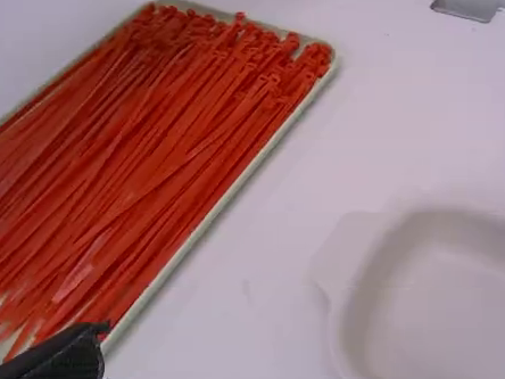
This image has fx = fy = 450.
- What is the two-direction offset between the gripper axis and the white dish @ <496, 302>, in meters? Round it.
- right: 0.11 metres; down: 0.12 metres
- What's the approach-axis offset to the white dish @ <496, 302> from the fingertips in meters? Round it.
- 0.15 metres
